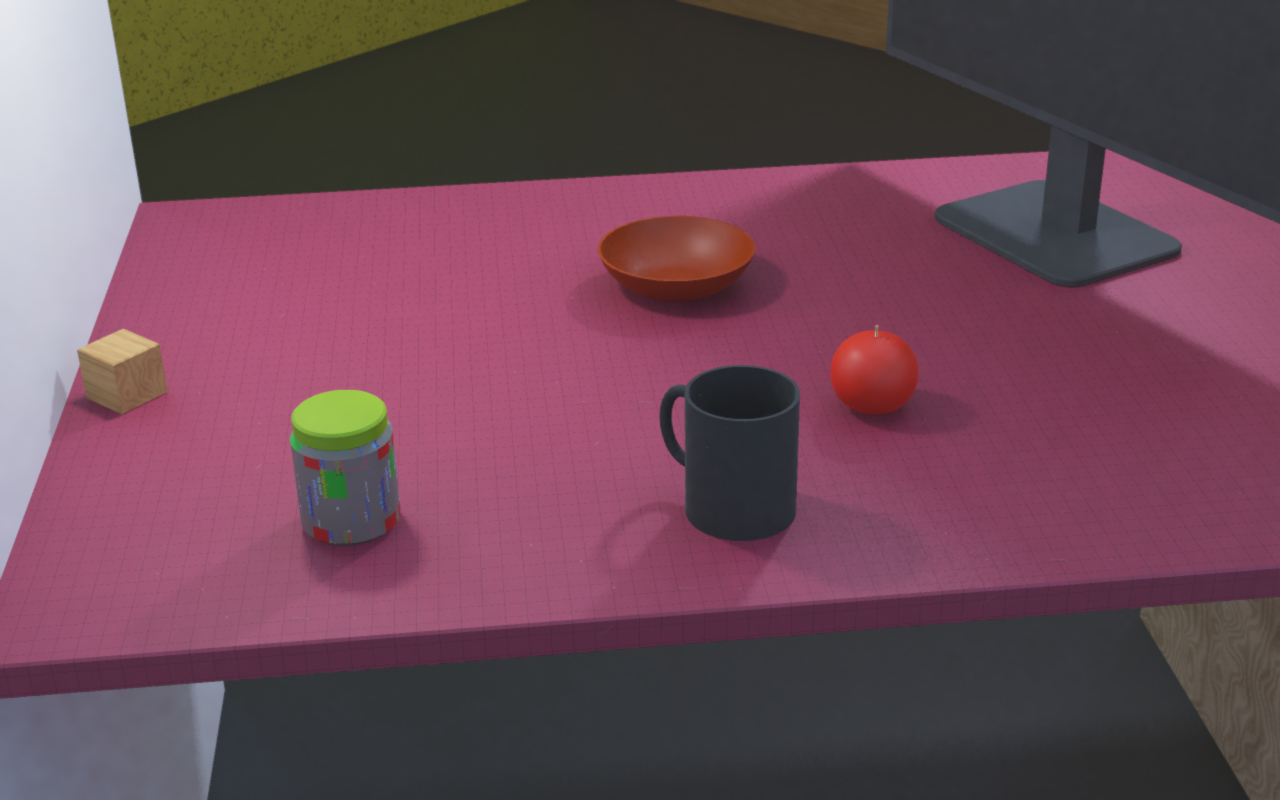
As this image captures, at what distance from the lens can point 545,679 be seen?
2292mm

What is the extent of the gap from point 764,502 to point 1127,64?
642mm

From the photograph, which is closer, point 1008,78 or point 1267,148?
point 1267,148

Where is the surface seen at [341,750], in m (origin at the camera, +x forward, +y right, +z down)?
(2.175, -0.375, 0.440)

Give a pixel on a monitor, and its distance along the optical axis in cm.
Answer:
(1115,96), 167.9 cm

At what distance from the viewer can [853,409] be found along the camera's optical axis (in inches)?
58.43

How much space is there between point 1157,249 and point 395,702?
3.682 feet

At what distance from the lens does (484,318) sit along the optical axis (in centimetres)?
166.7

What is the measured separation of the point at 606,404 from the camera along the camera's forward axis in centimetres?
151.6

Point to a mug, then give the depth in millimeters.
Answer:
(737,453), 1290 millimeters

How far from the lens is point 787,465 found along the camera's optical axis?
1.312 m

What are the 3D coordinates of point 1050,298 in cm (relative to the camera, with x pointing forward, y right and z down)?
(168.4, 39.9, -9.9)

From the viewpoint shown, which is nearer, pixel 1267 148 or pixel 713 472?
pixel 713 472

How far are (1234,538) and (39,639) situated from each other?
2.911ft

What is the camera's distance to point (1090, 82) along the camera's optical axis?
5.588 feet

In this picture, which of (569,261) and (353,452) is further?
(569,261)

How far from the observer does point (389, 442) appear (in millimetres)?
1313

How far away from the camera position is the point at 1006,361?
1.573 meters

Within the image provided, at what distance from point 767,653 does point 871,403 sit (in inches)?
36.77
